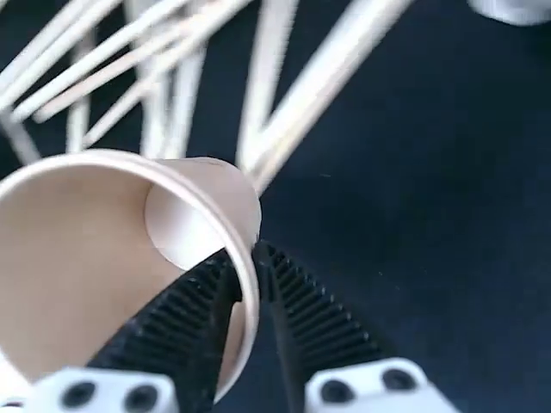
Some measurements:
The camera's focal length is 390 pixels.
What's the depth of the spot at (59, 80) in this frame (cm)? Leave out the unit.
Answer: 18.4
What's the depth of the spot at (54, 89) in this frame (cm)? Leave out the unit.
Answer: 18.5
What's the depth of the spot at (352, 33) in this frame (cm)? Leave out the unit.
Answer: 18.1
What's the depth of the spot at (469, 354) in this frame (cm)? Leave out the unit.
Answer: 26.0
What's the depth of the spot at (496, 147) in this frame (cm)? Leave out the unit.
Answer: 20.5
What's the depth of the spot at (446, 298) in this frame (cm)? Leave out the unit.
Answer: 24.3
